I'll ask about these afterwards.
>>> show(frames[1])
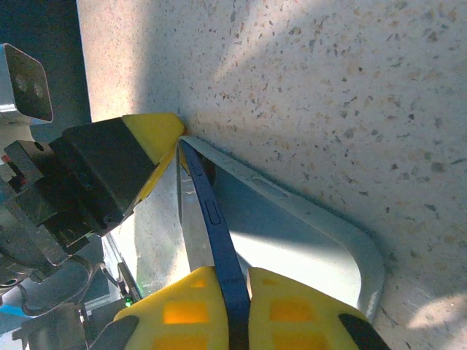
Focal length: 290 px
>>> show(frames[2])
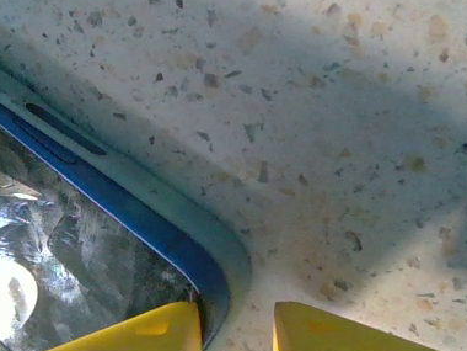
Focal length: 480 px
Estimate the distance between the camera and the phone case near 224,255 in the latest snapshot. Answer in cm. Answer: 10.0 centimeters
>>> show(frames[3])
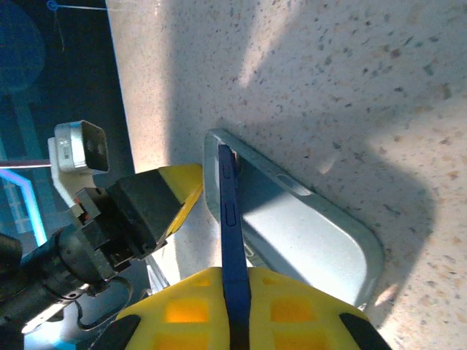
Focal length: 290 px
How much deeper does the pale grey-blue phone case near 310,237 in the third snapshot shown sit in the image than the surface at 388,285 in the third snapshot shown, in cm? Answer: 2.9 centimeters
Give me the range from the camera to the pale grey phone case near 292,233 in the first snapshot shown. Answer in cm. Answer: 12.9 centimeters
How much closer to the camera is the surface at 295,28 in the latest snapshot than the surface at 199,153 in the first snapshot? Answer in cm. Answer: 3.8 centimeters
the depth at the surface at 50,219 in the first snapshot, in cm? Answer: 15.1 centimeters
